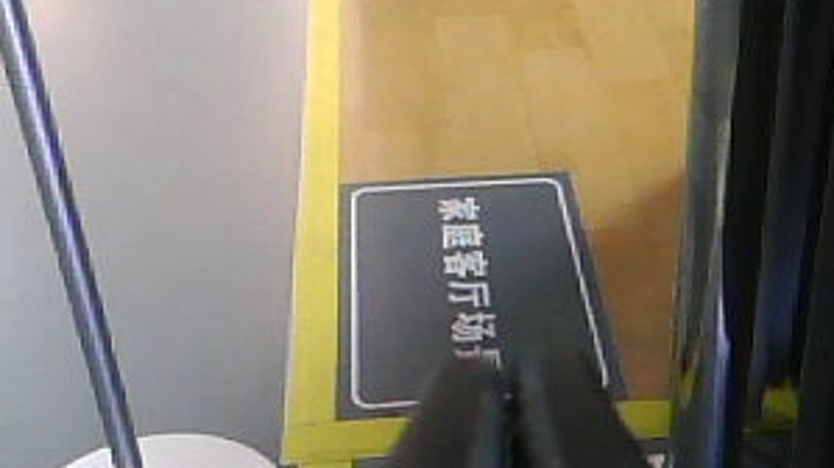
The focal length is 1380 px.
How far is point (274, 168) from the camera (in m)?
1.895
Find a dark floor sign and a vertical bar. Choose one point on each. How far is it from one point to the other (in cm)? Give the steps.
Dark floor sign: pixel (464, 268), depth ≈ 168.9 cm
Vertical bar: pixel (43, 160), depth ≈ 104.2 cm
Offset in the image plane ≈ 34.0 cm
Depth offset = 168.9 - 104.2 = 64.7 cm
Total distance = √(offset in the image plane² + depth offset²) = √(34.0² + 64.7²) = 73.1 cm
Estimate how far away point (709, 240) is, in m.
1.041
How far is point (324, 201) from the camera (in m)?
1.822
